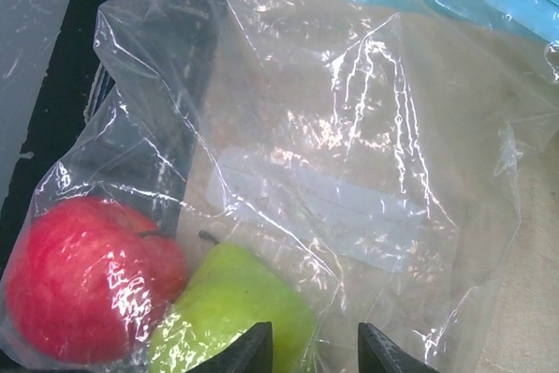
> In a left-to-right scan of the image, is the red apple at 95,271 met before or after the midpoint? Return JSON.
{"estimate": "before"}
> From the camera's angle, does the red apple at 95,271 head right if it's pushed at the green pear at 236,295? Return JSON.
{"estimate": "yes"}
